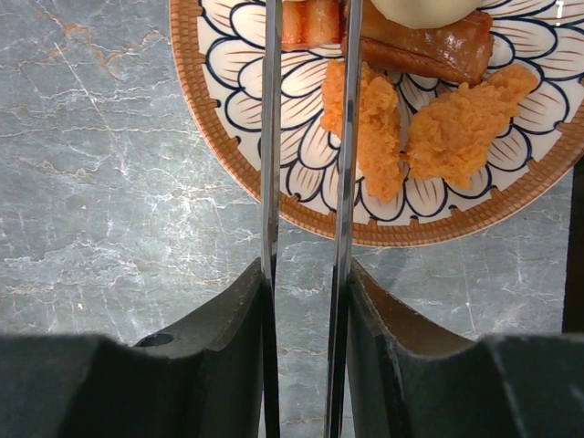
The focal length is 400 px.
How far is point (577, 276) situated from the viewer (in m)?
0.125

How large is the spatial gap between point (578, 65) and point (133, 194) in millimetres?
250

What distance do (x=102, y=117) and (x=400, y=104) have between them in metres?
0.174

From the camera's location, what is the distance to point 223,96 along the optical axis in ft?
0.660

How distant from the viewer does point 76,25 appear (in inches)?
8.95

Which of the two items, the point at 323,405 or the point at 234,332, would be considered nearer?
the point at 234,332

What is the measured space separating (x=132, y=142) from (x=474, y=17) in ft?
0.645

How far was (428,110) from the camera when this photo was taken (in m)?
0.175

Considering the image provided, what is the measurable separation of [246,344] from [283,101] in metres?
0.155

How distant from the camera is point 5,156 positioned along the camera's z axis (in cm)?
25.8

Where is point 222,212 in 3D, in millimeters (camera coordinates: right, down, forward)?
(-43, -4, 247)

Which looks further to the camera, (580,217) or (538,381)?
(580,217)

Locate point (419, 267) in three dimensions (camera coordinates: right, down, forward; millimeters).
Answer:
(78, 30, 239)

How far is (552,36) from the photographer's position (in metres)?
0.179

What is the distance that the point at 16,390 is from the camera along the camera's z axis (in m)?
0.033

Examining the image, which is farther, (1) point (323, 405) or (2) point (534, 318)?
(1) point (323, 405)

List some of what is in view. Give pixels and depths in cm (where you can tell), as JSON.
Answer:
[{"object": "patterned plate", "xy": [200, 91], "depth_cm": 19.4}, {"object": "pale bun", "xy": [428, 8]}]

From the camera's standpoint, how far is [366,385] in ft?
0.265
